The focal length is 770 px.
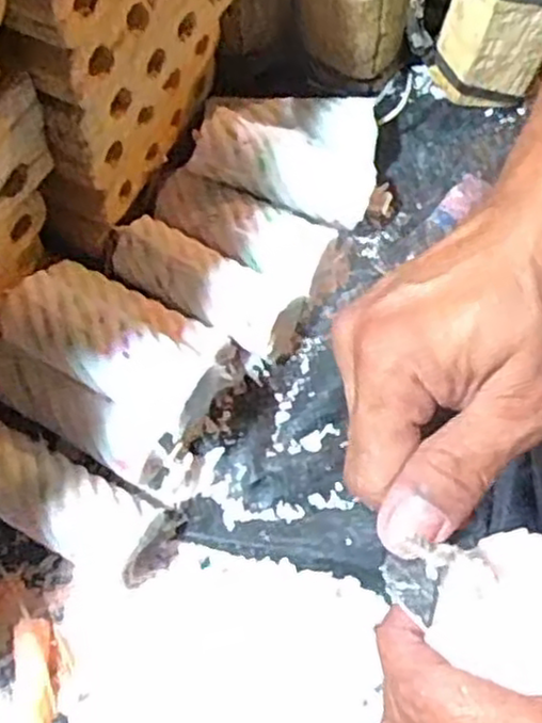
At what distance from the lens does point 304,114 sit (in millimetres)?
584

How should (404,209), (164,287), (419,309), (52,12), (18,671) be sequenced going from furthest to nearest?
(404,209) → (164,287) → (18,671) → (52,12) → (419,309)

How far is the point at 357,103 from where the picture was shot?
0.593 m

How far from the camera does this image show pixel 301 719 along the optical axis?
1.532 ft

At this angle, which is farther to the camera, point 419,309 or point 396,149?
point 396,149

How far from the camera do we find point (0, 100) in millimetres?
386

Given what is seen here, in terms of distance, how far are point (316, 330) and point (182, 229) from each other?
12.5 cm

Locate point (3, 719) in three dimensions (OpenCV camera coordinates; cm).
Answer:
(-16.1, 21.5, 47.7)

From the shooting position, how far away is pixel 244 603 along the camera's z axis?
50.1 centimetres

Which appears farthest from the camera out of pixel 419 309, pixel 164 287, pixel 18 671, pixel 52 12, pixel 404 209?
pixel 404 209

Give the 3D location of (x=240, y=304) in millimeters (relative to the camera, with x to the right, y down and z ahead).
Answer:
(-21, -41, 540)

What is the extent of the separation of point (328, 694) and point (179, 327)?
248 mm

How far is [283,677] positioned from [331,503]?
111 millimetres

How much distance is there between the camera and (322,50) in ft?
2.042

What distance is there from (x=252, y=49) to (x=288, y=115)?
0.084m

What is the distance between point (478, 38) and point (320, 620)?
43.4cm

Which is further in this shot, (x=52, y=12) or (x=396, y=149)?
(x=396, y=149)

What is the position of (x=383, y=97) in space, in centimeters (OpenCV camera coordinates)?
(9.7, -22.8, 64.7)

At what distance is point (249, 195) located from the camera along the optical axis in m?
0.565

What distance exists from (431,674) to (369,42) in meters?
0.512

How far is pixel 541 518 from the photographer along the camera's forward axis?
29.6cm

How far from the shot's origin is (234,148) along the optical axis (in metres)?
0.539

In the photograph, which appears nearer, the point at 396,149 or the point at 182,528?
the point at 182,528
